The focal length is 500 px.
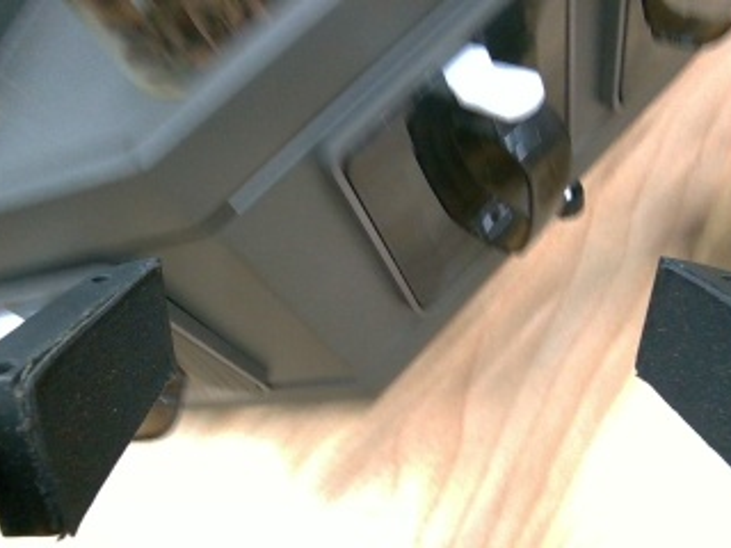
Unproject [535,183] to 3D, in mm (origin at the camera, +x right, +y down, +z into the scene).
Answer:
(42, -22, 123)

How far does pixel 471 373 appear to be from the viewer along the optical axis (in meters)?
0.200

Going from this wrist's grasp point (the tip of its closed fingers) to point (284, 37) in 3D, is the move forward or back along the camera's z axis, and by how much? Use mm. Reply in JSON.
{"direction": "back", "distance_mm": 20}

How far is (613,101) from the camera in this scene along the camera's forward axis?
19.0cm

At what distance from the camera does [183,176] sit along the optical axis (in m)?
0.093

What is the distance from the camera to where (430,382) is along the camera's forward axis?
0.203 m

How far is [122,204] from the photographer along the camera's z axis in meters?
0.097

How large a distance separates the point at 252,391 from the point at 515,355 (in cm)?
10.3

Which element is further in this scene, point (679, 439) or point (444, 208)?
point (679, 439)

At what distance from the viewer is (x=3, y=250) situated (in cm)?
11.2

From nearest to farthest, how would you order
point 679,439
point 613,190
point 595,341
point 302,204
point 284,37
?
point 284,37 → point 302,204 → point 679,439 → point 595,341 → point 613,190

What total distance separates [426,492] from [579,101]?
15.2 cm

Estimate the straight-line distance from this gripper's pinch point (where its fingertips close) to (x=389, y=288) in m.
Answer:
0.044

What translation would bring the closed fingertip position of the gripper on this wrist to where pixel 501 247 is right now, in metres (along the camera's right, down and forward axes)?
(0.029, -0.009, 0.029)

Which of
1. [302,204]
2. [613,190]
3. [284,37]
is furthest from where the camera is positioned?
[613,190]

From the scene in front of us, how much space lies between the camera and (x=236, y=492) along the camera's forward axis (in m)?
0.205

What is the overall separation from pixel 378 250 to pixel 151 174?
0.213ft

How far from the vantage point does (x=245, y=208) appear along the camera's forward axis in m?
0.105

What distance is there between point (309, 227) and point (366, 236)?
0.020m

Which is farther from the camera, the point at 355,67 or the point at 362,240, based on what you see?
the point at 362,240

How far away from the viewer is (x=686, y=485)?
16.2 cm

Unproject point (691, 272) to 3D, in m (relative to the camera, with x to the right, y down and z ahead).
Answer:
(0.048, 0.000, 0.073)

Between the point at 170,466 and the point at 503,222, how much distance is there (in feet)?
0.589

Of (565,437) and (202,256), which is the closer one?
(202,256)

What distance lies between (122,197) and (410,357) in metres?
0.123

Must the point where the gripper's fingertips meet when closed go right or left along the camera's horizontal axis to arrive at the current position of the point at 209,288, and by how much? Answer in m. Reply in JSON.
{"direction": "left", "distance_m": 0.047}

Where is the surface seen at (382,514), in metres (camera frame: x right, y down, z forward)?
(0.006, 0.090, 0.184)
